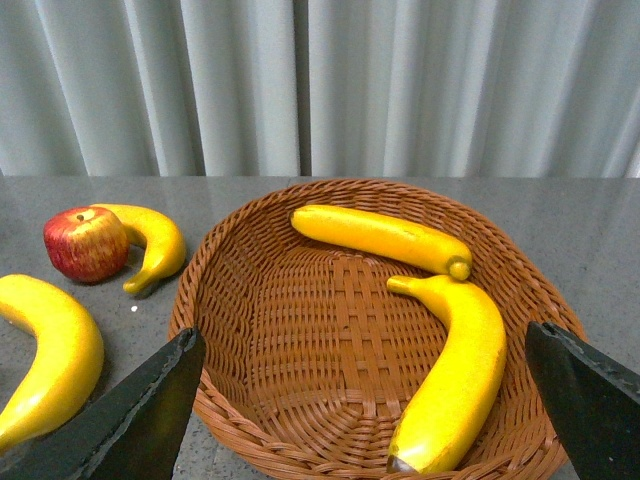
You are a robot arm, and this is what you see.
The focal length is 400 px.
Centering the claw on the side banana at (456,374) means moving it 0.072m right and 0.115m down.
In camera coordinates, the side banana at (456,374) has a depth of 0.235m.
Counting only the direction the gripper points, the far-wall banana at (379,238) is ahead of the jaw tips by 0.258m.
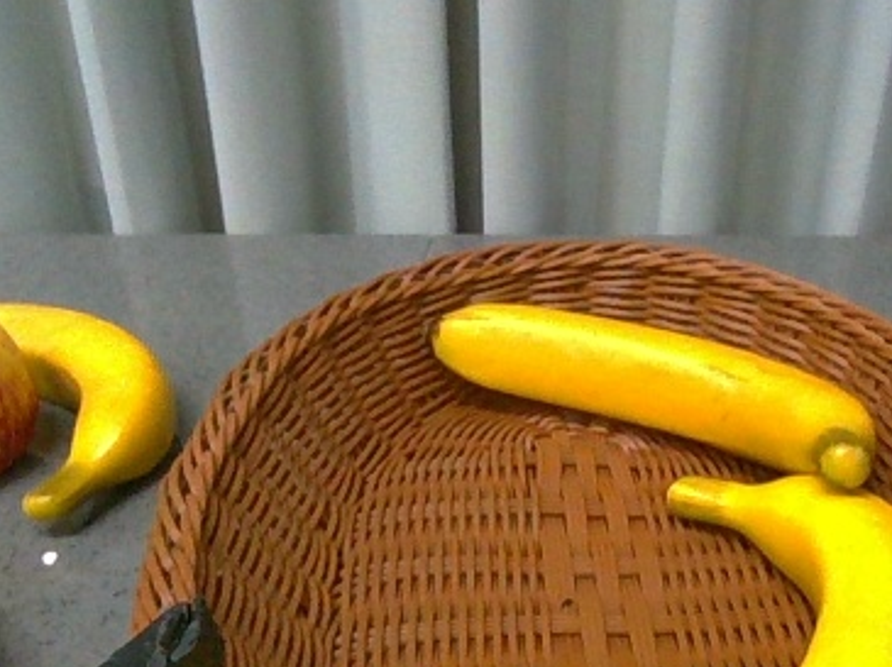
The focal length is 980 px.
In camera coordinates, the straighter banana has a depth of 0.380m.
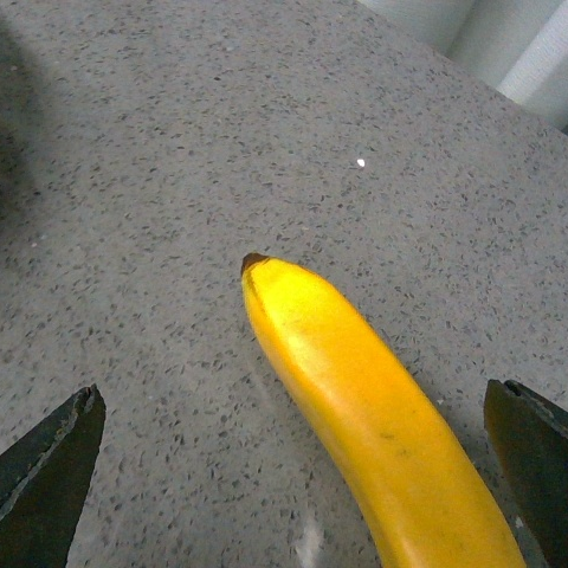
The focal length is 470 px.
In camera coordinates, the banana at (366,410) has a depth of 0.140m.
